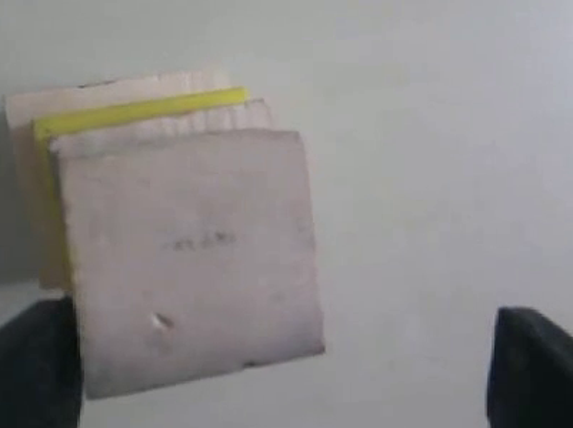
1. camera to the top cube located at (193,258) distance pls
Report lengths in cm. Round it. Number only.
11
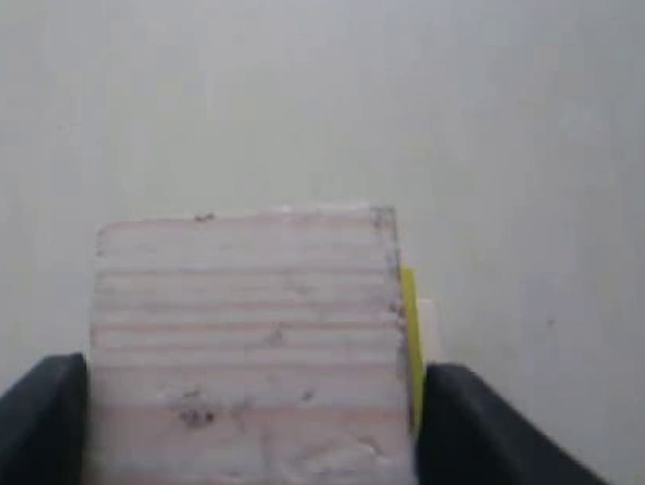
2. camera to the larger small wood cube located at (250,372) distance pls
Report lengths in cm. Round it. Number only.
11
